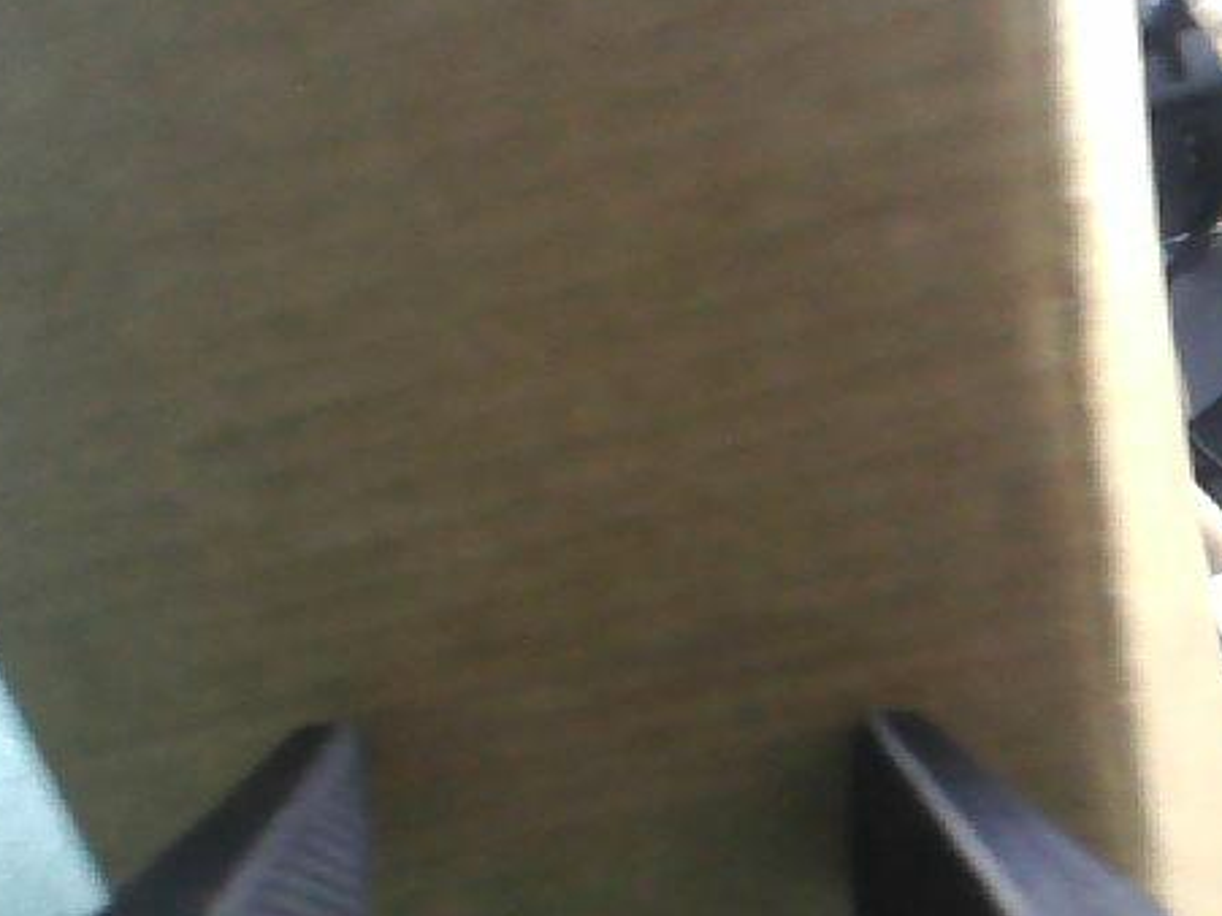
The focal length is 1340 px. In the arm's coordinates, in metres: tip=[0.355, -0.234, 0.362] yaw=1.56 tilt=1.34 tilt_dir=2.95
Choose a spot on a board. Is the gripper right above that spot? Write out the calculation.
Board: at (556, 288)
Spot straight below the gripper: (617, 815)
Gap right in the picture ≈ -0.030 m
Gap up in the picture ≈ 0.018 m
Picture right, in the arm's axes = (cos(yaw), sin(yaw)) = (cos(1.56), sin(1.56)) = (0.011, 1.000)
Picture up, in the arm's axes = (-sin(yaw), cos(yaw)) = (-1.000, 0.011)
Move = gap right × picture right + gap up × picture up = -0.030 × (0.011, 1.000) + 0.018 × (-1.000, 0.011) = (-0.018, -0.030) m
Target = tip + move = (0.355, -0.234) + (-0.018, -0.030) = (0.337, -0.264) m
Distance to move = √((-0.018)² + (-0.030)²) = 0.035 m
Lined up (within 0.02 m)? 0.035 ≥ 0.02, so no
